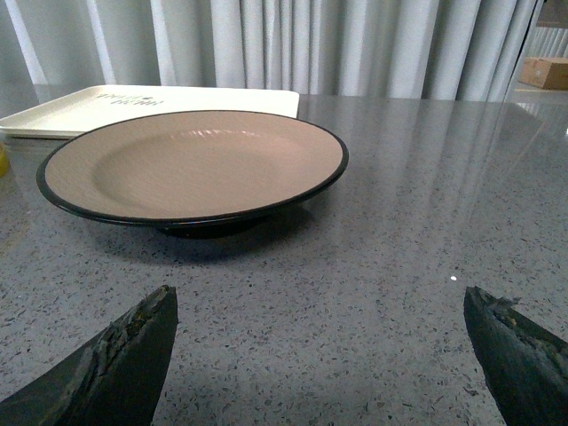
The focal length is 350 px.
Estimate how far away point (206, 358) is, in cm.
16.8
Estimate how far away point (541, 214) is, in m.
0.295
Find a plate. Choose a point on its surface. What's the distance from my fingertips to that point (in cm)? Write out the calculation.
Where the fingertips would meet: pixel (312, 296), depth ≈ 10.0 cm
Plate: pixel (191, 163), depth ≈ 32.4 cm
Forward = object depth - fingertip depth = 32.4 - 10.0 = 22.4 cm
Right of the fingertips ≈ -9.3 cm
Down from the fingertips ≈ -7.2 cm
Total distance = sqrt(forward^2 + right^2 + down^2) = sqrt(22.4^2 + (-9.3)^2 + (-7.2)^2) = 25.3 cm
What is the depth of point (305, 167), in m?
0.277
